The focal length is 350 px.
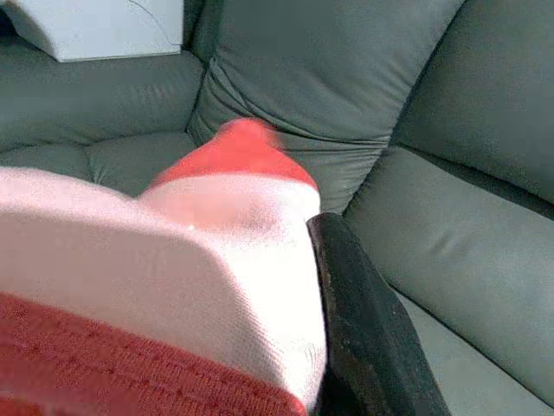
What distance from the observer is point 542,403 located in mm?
501

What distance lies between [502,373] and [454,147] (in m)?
0.365

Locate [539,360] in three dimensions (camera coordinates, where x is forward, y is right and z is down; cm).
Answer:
(50.0, 38.2, 22.6)

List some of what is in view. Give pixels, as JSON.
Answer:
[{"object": "cloth", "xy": [225, 243]}]

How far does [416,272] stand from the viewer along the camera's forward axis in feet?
1.927

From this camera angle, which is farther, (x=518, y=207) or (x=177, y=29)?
(x=177, y=29)

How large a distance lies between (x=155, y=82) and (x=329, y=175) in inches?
18.67

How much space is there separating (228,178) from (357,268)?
55mm

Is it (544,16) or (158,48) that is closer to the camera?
(544,16)

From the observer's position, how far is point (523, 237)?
1.771 feet

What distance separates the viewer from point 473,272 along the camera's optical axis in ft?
1.793

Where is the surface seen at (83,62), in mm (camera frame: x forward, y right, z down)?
(761, -422, -312)

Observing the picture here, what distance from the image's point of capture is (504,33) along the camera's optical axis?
52.5cm

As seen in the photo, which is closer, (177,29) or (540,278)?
(540,278)

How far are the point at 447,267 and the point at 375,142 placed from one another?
10.52 inches

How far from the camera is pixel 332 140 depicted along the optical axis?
0.688 metres

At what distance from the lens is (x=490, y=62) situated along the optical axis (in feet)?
1.758

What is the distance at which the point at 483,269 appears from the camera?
1.781 ft
